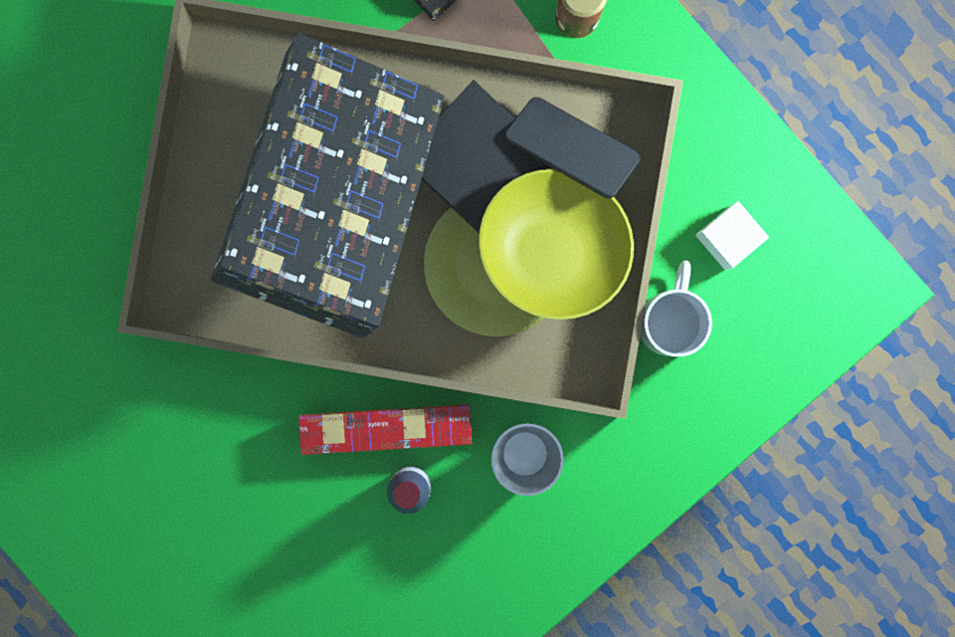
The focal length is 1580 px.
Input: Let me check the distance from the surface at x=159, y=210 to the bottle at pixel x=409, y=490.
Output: 0.46 m
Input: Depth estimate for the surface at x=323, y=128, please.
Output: 1.76 m
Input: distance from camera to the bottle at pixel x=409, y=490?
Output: 1.80 m
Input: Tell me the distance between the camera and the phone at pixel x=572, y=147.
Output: 1.85 m
